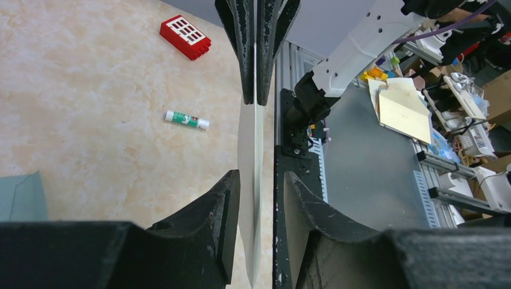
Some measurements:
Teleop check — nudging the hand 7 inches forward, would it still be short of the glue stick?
Yes

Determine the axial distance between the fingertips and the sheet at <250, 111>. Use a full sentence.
The gripper's remaining advance to be level with the sheet at <250, 111> is 0.9 inches.

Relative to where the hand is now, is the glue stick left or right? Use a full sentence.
In this image, the glue stick sits on the gripper's left.

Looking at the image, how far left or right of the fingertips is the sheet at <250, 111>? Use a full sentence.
The TCP must translate sideways to align with the sheet at <250, 111>, by 0.2 inches to the left.

